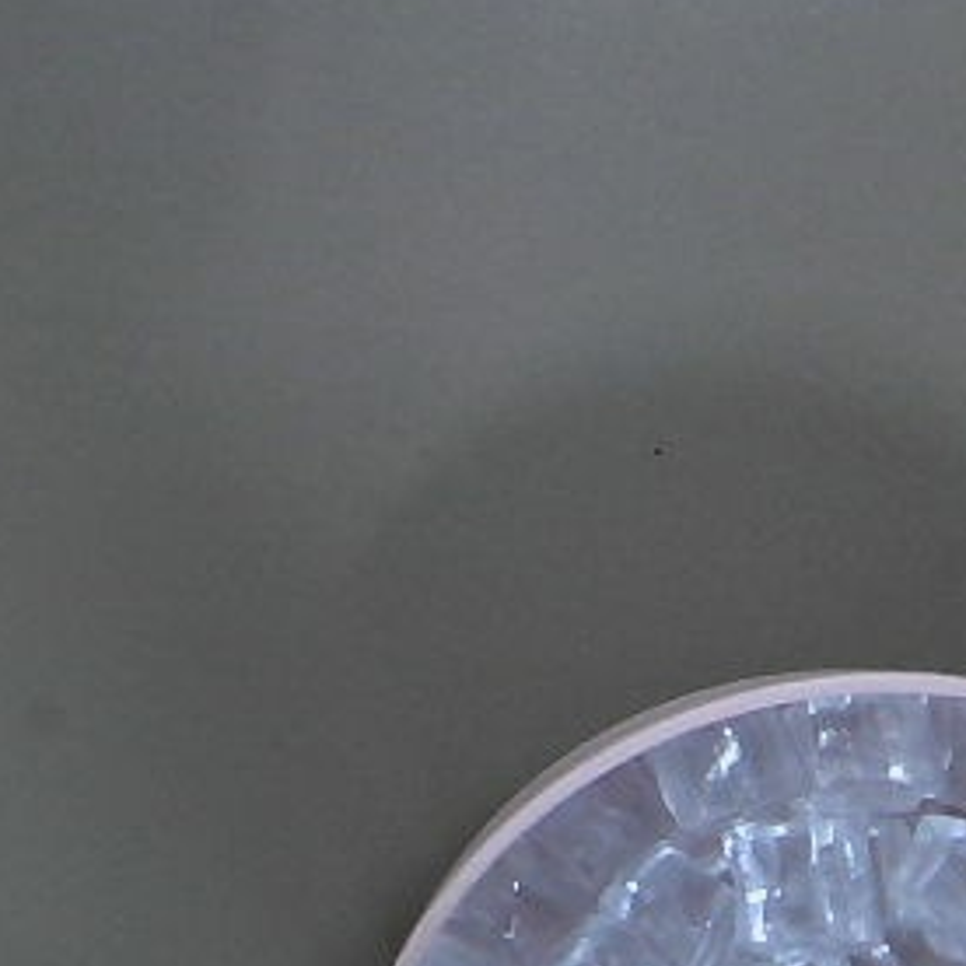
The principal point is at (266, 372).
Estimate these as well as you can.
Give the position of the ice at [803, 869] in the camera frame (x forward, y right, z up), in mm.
(316, 105, -97)
